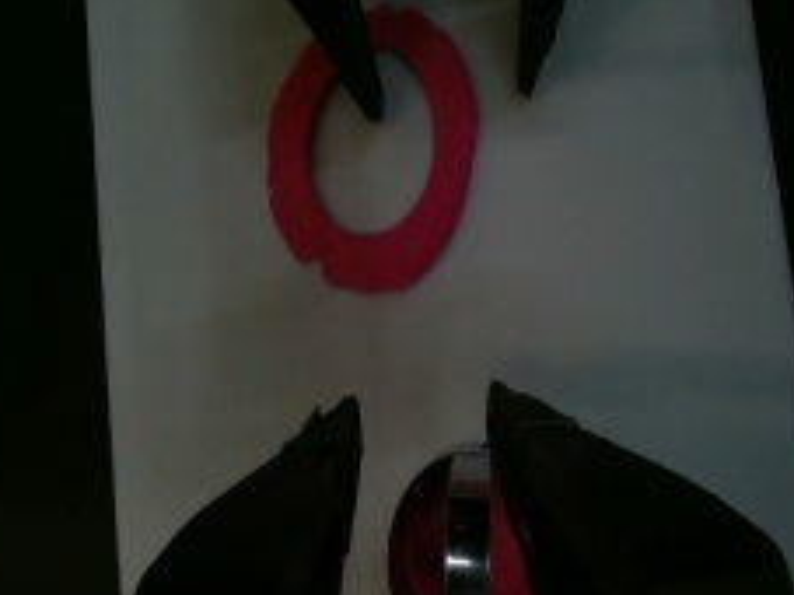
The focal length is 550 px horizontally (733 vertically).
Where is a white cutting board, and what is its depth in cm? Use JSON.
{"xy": [617, 260], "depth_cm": 19.3}
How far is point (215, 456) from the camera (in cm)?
21.6
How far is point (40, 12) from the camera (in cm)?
24.6
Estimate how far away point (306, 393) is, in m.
0.211
